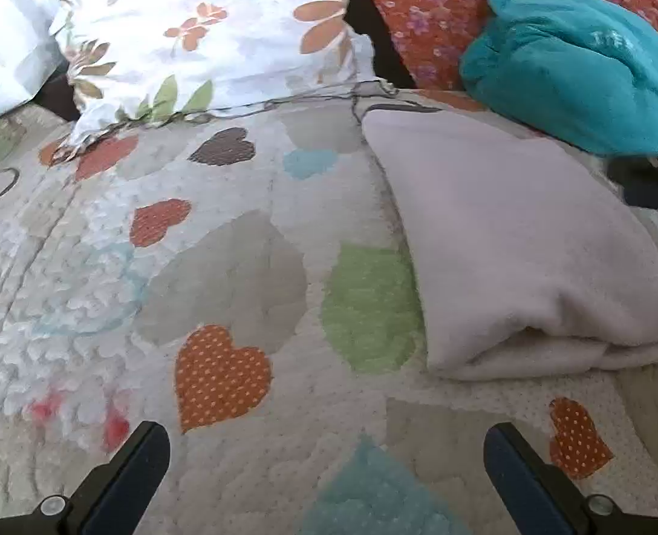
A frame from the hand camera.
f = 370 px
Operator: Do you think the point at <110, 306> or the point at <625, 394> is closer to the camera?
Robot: point at <625, 394>
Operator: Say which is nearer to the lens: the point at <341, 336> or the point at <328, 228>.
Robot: point at <341, 336>
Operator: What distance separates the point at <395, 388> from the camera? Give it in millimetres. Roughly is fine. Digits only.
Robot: 171
